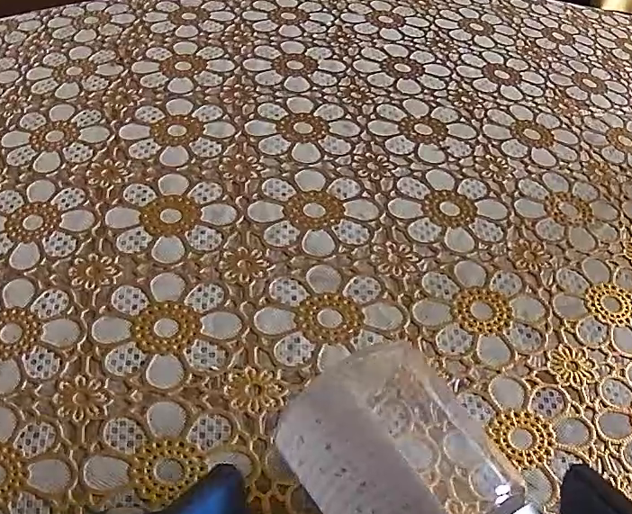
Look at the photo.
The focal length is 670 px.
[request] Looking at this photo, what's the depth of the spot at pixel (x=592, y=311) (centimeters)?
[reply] 21.4 cm
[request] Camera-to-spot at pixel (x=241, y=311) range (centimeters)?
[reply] 20.2 cm
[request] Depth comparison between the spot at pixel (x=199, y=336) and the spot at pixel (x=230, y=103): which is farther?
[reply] the spot at pixel (x=230, y=103)
